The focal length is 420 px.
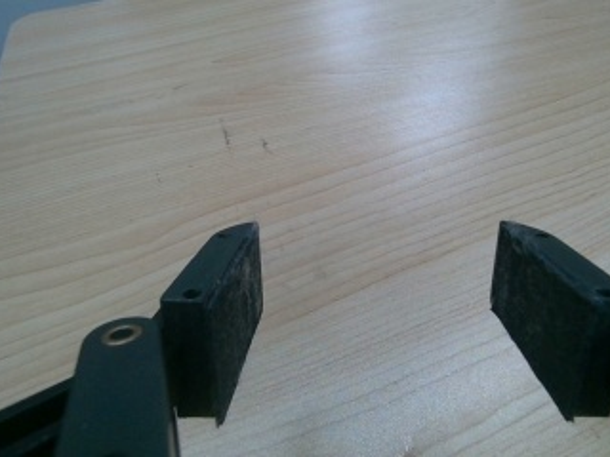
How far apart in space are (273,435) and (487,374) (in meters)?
0.081

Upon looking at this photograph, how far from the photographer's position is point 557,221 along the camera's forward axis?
192 mm

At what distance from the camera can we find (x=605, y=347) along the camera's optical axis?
0.065m

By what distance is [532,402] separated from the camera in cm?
14.1

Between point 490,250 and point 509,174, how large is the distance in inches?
2.21

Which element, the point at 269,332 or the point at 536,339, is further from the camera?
the point at 269,332

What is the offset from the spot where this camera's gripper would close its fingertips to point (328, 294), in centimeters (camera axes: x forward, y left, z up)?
(6.7, 0.8, -2.1)

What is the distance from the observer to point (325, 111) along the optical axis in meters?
0.271

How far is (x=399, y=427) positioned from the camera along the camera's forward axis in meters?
0.141

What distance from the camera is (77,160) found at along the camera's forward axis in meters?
0.259

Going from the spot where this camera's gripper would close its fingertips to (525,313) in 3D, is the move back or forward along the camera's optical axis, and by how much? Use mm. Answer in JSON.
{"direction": "back", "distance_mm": 27}

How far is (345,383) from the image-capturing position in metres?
0.153

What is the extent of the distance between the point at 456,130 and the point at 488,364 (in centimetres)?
14.8

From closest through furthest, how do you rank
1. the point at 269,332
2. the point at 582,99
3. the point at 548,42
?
the point at 269,332
the point at 582,99
the point at 548,42

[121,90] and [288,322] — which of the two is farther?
[121,90]

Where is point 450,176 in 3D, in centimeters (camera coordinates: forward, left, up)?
(22.0, -7.9, 2.8)

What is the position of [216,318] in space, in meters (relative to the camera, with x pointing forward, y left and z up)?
(0.074, 0.015, -0.016)

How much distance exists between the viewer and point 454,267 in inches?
7.14

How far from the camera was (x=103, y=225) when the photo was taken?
0.221 m

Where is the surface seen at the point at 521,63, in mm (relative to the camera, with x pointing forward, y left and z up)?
(288, -157, 120)

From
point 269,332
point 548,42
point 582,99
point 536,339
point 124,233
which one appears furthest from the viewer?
point 548,42

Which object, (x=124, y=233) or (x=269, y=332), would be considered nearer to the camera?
(x=269, y=332)

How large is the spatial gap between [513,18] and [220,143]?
27.3cm

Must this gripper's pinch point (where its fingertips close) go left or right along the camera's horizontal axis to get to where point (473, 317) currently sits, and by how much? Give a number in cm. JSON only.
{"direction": "right", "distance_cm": 5.1}

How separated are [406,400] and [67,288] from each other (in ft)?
0.514

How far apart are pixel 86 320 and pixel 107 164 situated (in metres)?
0.107

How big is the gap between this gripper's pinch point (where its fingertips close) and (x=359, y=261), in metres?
0.077
